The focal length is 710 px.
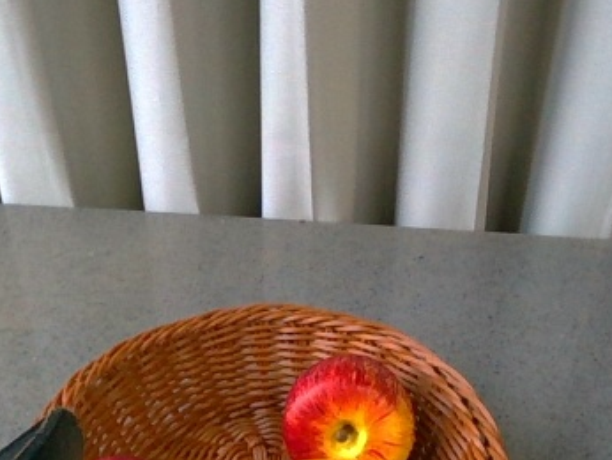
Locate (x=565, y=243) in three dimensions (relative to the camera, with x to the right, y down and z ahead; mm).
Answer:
(246, 13, 674)

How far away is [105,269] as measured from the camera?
2.013 feet

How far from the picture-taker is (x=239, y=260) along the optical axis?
630 mm

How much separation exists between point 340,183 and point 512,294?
19.6 centimetres

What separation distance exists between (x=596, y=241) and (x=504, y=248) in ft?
0.308

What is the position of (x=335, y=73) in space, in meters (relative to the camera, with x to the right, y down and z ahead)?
(0.025, -0.136, 0.630)

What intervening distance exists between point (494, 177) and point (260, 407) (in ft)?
1.210

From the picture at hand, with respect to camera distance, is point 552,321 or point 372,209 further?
point 372,209

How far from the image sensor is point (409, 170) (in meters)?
0.687

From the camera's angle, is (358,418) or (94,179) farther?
(94,179)

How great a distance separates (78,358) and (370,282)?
0.245m

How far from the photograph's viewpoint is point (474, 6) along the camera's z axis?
1.933 feet

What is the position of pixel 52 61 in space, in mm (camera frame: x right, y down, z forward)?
(-229, -152, 647)

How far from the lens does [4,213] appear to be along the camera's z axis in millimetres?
716

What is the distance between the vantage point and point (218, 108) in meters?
0.674

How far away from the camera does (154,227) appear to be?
69.1cm

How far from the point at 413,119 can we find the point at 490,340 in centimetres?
23.1

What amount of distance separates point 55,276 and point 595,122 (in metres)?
0.487

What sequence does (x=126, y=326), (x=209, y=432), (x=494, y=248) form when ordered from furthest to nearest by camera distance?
1. (x=494, y=248)
2. (x=126, y=326)
3. (x=209, y=432)

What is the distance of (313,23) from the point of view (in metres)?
0.598

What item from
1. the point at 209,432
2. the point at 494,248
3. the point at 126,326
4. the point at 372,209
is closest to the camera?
the point at 209,432

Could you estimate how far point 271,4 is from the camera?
59.9cm

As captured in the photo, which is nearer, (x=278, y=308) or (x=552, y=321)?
(x=278, y=308)
